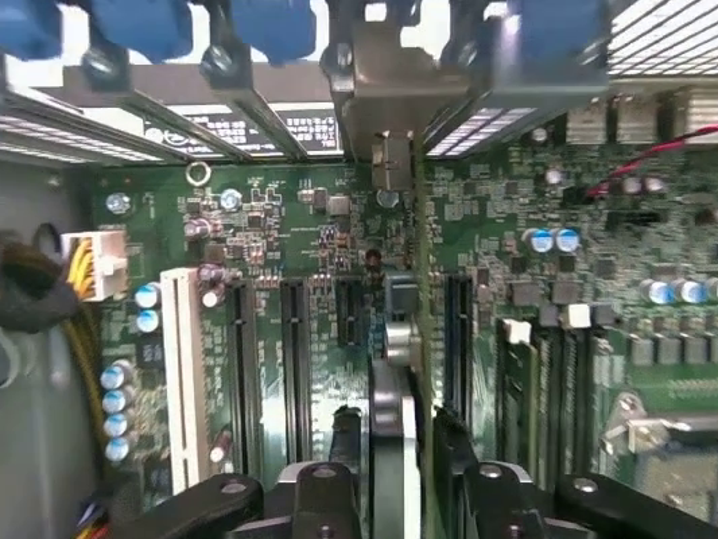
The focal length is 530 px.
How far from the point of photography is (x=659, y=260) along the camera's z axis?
7.88 inches

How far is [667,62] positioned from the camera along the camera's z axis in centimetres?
14.3

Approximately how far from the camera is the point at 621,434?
8.08 inches

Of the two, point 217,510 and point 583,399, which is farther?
point 583,399

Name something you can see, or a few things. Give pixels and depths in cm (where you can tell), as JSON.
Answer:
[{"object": "red wire", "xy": [668, 146]}, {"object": "motherboard", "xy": [291, 286], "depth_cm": 19.8}, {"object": "gpu", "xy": [394, 400]}]

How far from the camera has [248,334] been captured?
0.20 metres

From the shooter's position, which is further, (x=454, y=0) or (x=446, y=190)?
(x=446, y=190)

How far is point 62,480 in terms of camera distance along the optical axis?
0.19m

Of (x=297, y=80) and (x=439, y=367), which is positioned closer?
(x=297, y=80)

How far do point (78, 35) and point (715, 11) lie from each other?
0.12 metres

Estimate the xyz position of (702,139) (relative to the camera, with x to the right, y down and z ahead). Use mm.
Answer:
(111, -42, 168)

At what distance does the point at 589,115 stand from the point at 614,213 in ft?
0.13

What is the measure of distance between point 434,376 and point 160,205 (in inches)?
4.77

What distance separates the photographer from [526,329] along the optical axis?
18.3 centimetres

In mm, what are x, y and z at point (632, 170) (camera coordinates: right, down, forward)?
(103, -37, 195)

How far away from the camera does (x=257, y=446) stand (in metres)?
0.20

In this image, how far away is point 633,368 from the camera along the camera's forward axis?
0.20 metres

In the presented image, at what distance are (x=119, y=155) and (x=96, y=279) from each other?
4.2 centimetres
